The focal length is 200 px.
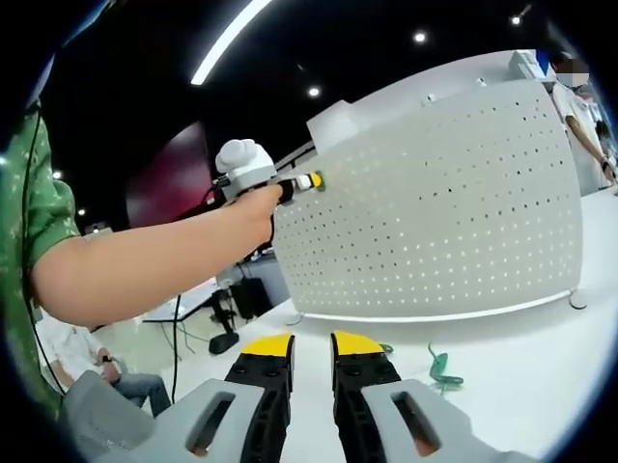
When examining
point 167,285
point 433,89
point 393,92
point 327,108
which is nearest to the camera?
point 167,285

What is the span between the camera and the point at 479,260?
246 mm

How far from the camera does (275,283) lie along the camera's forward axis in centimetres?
237.0

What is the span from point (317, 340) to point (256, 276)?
91.06 inches

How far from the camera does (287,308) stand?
0.652m

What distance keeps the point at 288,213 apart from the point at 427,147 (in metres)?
0.337

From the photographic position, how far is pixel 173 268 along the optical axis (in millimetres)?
164

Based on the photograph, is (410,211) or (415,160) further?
(410,211)

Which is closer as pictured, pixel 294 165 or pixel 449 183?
pixel 449 183

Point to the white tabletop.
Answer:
(521, 367)

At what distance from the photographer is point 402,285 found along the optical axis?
0.349 meters

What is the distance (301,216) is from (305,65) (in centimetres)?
271.7

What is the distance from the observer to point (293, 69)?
6.603ft

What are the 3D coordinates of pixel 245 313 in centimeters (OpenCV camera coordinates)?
(-91.9, 102.9, 259.9)

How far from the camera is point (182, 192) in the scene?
25.11 inches

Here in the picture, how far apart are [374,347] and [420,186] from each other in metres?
0.279

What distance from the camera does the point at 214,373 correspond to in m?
0.342

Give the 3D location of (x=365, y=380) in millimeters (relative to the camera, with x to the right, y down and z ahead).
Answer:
(21, 56, 64)
